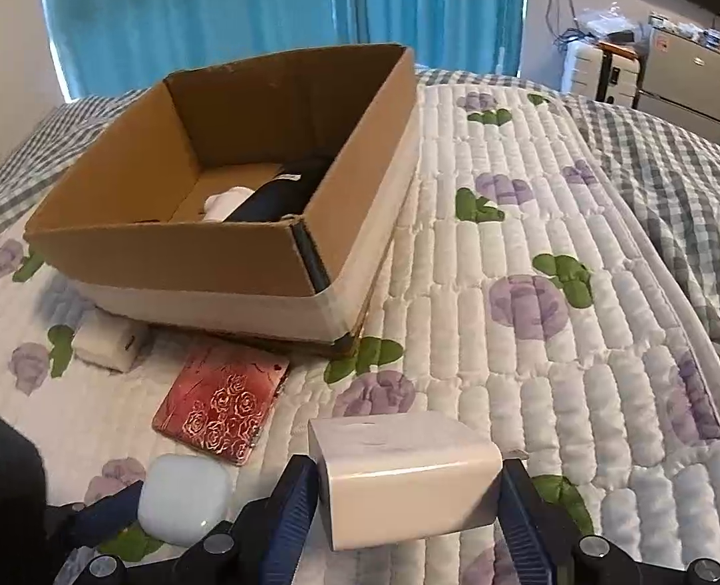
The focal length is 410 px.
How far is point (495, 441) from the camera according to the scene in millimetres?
162

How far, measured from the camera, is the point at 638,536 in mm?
98

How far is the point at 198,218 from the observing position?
1.078ft

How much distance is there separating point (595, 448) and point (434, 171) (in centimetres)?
24.4

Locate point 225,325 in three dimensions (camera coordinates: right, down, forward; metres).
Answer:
(-0.075, 0.016, 0.219)

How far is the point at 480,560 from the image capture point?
0.429ft

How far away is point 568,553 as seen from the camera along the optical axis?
0.195 ft

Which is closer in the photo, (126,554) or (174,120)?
(126,554)

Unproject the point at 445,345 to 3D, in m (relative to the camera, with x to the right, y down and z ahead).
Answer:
(0.044, 0.027, 0.207)

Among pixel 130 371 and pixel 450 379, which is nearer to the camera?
pixel 450 379

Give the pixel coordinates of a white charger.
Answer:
(407,484)

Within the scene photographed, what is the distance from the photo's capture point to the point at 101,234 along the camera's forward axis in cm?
17.6

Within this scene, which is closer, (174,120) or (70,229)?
(70,229)

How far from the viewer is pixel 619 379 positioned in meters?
0.15

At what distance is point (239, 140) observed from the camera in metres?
0.34

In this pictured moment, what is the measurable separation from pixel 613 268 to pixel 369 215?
0.470ft

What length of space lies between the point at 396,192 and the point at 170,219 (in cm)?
21.0

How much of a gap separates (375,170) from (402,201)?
72mm
